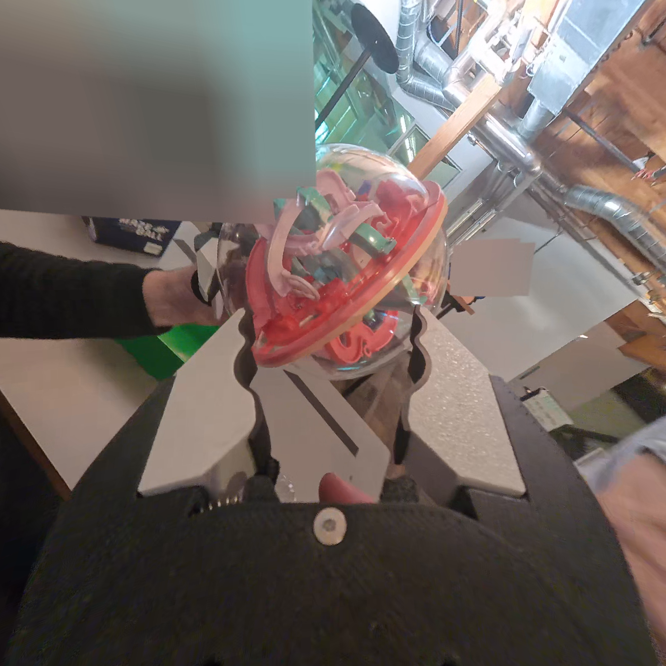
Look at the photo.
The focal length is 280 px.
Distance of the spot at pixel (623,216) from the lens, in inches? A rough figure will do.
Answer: I'd say 101 inches.
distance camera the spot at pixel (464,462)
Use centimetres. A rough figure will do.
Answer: 6 centimetres or so.
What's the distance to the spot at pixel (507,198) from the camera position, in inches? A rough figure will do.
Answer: Somewhere near 136 inches.
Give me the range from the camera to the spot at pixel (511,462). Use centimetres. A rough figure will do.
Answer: Maybe 6 centimetres.
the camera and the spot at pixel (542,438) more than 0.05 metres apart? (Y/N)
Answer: Y
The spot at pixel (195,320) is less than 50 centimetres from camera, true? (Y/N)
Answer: Y
